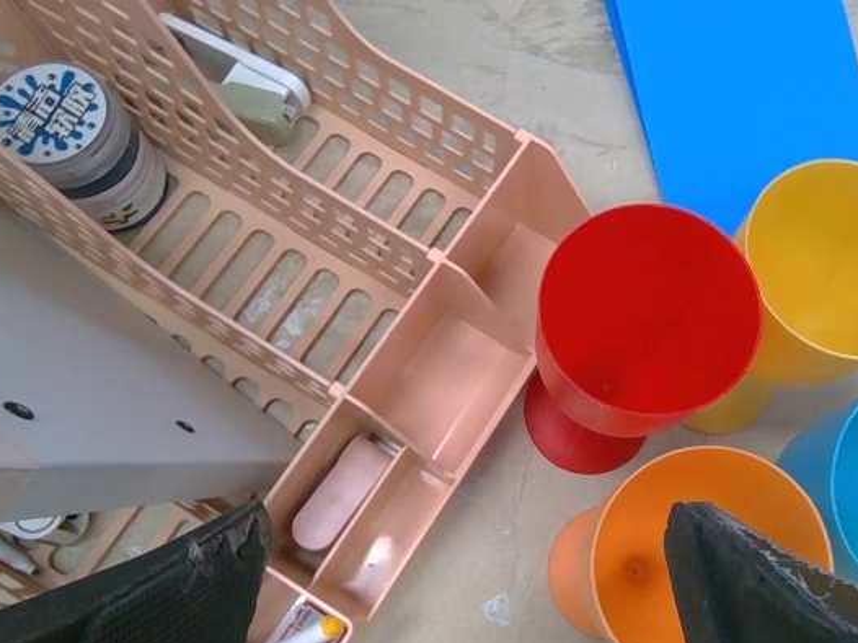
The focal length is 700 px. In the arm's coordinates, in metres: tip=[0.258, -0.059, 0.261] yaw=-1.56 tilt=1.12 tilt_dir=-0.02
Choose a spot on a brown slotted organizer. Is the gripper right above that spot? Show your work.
Brown slotted organizer: pixel (333, 261)
Spot straight below the gripper: (471, 573)
Error right in the image ~ -0.087 m
Error up in the image ~ 0.181 m
Image right, in the arm's axes = (cos(yaw), sin(yaw)) = (cos(-1.56), sin(-1.56)) = (0.011, -1.000)
Image up, in the arm's axes = (-sin(yaw), cos(yaw)) = (1.000, 0.011)
Move = error right * image right + error up * image up = -0.087 * (0.011, -1.000) + 0.181 * (1.000, 0.011) = (0.180, 0.089) m
Target = tip + move = (0.258, -0.059) + (0.180, 0.089) = (0.438, 0.030) m
Distance to move = sqrt(0.180**2 + 0.089**2) = 0.201 m
Lined up (within 0.02 m)? 0.201 >= 0.02, so no
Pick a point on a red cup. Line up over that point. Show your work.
Red cup: pixel (650, 309)
Spot straight below the gripper: (471, 573)
Error right in the image ~ 0.074 m
Error up in the image ~ 0.108 m
Image right, in the arm's axes = (cos(yaw), sin(yaw)) = (cos(-1.56), sin(-1.56)) = (0.011, -1.000)
Image up, in the arm's axes = (-sin(yaw), cos(yaw)) = (1.000, 0.011)
Move = error right * image right + error up * image up = 0.074 * (0.011, -1.000) + 0.108 * (1.000, 0.011) = (0.109, -0.073) m
Target = tip + move = (0.258, -0.059) + (0.109, -0.073) = (0.367, -0.132) m
Distance to move = sqrt(0.109**2 + (-0.073)**2) = 0.131 m
Lined up before the move (within 0.02 m)? 0.131 >= 0.02, so no
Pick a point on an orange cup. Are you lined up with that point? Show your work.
Orange cup: pixel (703, 480)
Spot straight below the gripper: (471, 573)
Error right in the image ~ 0.085 m
Error up in the image ~ 0.028 m
Image right, in the arm's axes = (cos(yaw), sin(yaw)) = (cos(-1.56), sin(-1.56)) = (0.011, -1.000)
Image up, in the arm's axes = (-sin(yaw), cos(yaw)) = (1.000, 0.011)
Move = error right * image right + error up * image up = 0.085 * (0.011, -1.000) + 0.028 * (1.000, 0.011) = (0.029, -0.085) m
Target = tip + move = (0.258, -0.059) + (0.029, -0.085) = (0.287, -0.144) m
Distance to move = sqrt(0.029**2 + (-0.085)**2) = 0.090 m
Lined up (within 0.02 m)? 0.090 >= 0.02, so no
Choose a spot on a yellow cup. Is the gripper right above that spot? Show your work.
Yellow cup: pixel (842, 240)
Spot straight below the gripper: (471, 573)
Error right in the image ~ 0.161 m
Error up in the image ~ 0.138 m
Image right, in the arm's axes = (cos(yaw), sin(yaw)) = (cos(-1.56), sin(-1.56)) = (0.011, -1.000)
Image up, in the arm's axes = (-sin(yaw), cos(yaw)) = (1.000, 0.011)
Move = error right * image right + error up * image up = 0.161 * (0.011, -1.000) + 0.138 * (1.000, 0.011) = (0.140, -0.159) m
Target = tip + move = (0.258, -0.059) + (0.140, -0.159) = (0.398, -0.218) m
Distance to move = sqrt(0.140**2 + (-0.159)**2) = 0.212 m
Lined up (within 0.02 m)? 0.212 >= 0.02, so no
